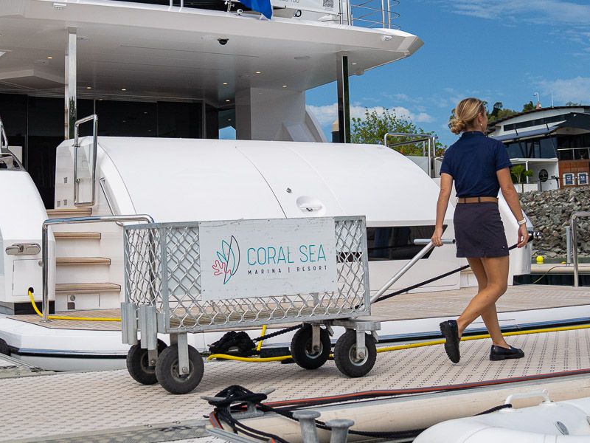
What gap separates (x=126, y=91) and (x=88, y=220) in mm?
7083

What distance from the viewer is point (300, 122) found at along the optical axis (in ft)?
40.3

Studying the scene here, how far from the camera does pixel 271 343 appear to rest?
5.47m

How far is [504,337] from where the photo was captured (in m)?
5.87

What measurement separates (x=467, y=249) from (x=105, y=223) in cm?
393

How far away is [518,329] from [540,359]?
135 centimetres

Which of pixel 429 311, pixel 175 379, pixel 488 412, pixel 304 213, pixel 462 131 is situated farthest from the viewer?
pixel 304 213

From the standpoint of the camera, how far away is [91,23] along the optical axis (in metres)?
8.70

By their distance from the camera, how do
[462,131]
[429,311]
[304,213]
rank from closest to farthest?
[462,131], [429,311], [304,213]

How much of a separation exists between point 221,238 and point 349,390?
101cm

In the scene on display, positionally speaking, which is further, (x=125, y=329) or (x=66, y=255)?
(x=66, y=255)

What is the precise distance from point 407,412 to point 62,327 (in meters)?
3.29

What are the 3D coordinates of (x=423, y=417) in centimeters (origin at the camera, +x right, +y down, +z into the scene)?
(52, 78, 320)

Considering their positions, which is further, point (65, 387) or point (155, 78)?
point (155, 78)

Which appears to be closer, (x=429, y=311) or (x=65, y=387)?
(x=65, y=387)

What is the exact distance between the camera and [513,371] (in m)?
4.33

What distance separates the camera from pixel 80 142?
8427mm

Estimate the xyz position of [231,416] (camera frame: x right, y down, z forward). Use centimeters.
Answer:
(-24, 74, 306)

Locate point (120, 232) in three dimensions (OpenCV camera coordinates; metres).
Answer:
(-1.59, 0.10, 7.33)

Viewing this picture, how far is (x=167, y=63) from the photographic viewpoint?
10684 mm

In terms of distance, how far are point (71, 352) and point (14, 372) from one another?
0.59m

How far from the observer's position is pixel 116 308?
7221 mm

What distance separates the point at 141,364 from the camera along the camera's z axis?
173 inches
